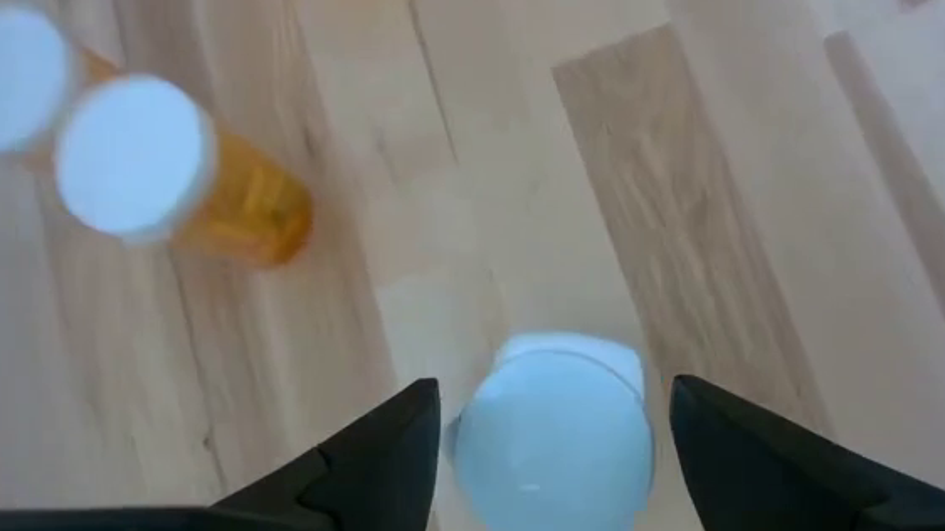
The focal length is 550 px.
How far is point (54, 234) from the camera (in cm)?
22.8
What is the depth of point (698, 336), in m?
0.18
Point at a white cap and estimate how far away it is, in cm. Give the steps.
Position in the image: (135, 153)
Opposite edges: (90, 226), (180, 91)
Apparent size = √((180 - 90)² + (226 - 91)²) = 162 px
Real size ≈ 4.4 cm
Depth = focal length · real size / apparent size = 550 · 4.4 / 162 = 14.9 cm
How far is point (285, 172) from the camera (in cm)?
20.2
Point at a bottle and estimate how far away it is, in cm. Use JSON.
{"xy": [165, 178], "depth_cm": 14.5}
